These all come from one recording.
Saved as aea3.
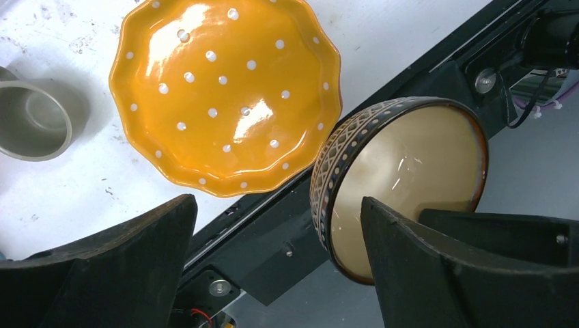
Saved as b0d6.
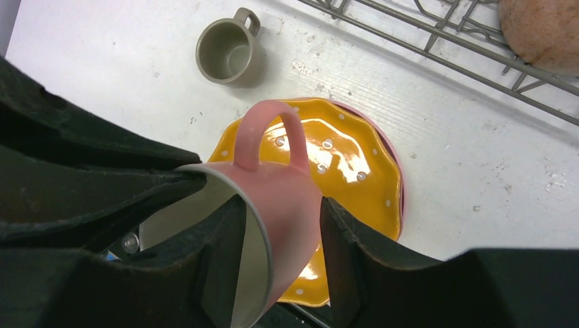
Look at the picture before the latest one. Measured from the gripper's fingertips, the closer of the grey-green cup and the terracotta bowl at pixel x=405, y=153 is the terracotta bowl.
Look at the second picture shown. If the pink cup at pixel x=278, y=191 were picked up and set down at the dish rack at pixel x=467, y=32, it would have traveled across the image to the right.
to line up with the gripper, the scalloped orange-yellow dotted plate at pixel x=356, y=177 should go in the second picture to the left.
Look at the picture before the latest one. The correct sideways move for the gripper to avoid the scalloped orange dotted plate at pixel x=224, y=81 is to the right.
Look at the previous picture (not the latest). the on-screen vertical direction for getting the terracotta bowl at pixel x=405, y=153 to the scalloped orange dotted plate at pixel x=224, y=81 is up
